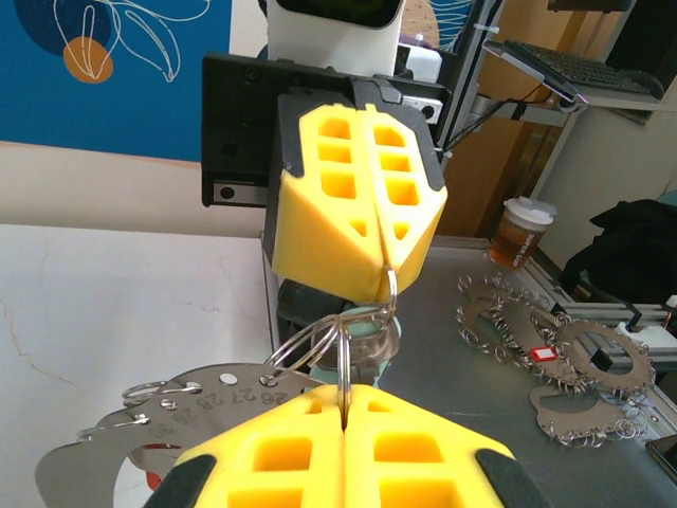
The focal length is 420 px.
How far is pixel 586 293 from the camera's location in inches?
68.21

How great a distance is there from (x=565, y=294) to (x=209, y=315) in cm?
66.8

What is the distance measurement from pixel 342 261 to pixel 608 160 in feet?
8.404

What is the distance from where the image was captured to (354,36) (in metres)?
0.156

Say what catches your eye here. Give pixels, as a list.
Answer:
- small split ring (344, 333)

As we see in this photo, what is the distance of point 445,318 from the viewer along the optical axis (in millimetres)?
679

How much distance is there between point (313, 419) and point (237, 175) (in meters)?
0.117

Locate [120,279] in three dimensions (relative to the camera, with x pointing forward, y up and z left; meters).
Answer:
(0.600, -0.038, 0.318)

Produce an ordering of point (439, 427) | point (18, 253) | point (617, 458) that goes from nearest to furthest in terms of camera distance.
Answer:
point (439, 427), point (617, 458), point (18, 253)

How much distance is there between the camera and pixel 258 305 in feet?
2.021

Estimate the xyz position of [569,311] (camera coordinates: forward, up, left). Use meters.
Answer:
(0.738, -0.104, -0.412)

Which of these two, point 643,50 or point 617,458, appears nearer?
point 617,458

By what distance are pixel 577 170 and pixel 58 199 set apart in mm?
2498

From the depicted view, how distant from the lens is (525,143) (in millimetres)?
1057

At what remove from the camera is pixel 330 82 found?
152 millimetres

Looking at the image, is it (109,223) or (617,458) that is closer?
(617,458)

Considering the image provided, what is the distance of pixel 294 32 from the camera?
0.501 feet

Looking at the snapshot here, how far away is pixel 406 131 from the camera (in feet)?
0.455
